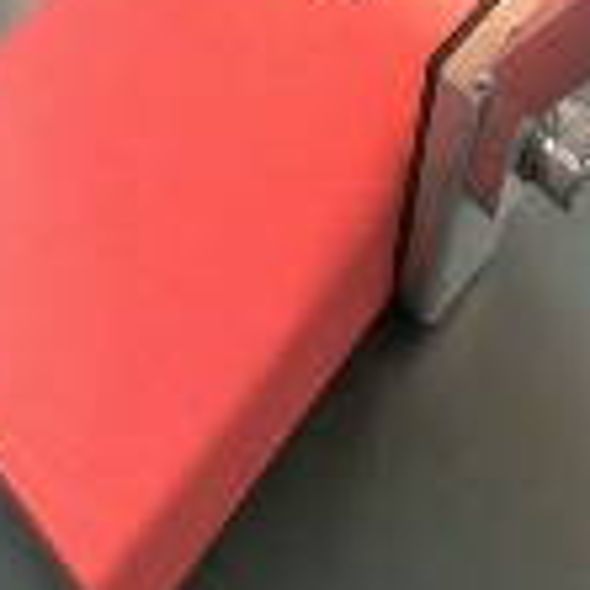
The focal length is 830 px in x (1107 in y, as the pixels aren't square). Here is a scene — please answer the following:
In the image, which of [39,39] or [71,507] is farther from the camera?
[39,39]

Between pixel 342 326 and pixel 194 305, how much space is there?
0.025 metres

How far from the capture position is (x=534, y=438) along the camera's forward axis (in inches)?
5.10

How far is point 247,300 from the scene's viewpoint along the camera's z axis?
123 millimetres

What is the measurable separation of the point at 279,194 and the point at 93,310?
32 mm

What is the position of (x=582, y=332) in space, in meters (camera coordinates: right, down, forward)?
(0.046, 0.004, 0.137)

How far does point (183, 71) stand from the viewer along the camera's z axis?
14.1cm

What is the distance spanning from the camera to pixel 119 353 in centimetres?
11.9

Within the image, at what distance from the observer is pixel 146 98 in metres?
0.138

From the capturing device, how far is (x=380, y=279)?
0.138 metres

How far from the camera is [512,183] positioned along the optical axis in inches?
5.04

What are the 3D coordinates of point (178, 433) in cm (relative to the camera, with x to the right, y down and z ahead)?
(-1.6, 1.4, 11.5)

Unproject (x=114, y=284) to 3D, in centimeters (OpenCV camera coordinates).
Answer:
(-2.7, -0.1, 12.4)

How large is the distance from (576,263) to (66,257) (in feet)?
0.276

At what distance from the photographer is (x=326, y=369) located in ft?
0.430

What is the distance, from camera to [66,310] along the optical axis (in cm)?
12.2

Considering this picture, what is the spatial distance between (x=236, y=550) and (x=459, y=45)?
0.064 meters

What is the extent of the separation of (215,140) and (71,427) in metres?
0.042

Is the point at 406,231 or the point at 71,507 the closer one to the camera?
the point at 71,507

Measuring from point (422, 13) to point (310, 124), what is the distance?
0.027m
